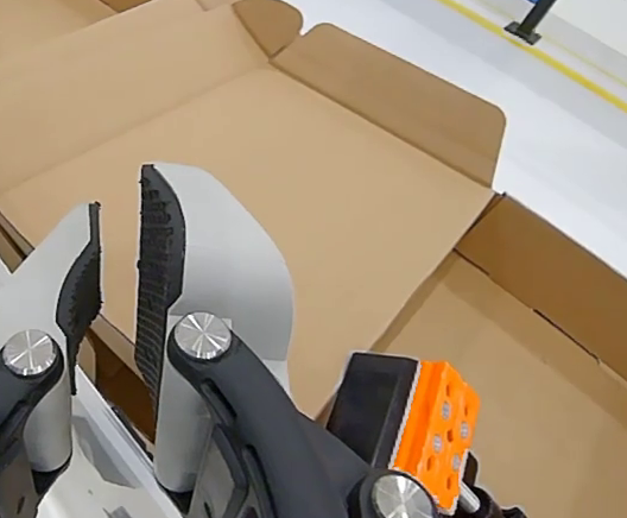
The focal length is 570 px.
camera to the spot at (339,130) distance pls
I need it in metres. approx. 0.453 m
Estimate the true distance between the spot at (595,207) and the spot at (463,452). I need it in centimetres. approx. 180.7 cm
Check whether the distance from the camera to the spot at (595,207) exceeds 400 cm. no
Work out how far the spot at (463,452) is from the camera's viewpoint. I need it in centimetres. approx. 28.8 cm
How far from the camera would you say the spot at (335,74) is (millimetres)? approx. 475 mm
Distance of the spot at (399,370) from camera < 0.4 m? yes
